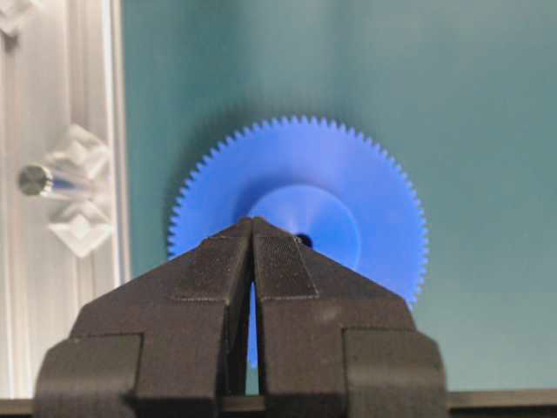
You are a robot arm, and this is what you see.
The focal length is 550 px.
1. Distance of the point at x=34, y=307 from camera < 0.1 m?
no
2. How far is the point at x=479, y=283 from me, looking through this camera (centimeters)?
about 29.5 cm
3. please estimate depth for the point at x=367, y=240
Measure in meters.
about 0.281 m
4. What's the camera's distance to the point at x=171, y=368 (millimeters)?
about 87 mm
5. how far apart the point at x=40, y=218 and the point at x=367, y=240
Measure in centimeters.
about 15.9 cm
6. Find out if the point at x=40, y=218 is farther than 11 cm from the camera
yes
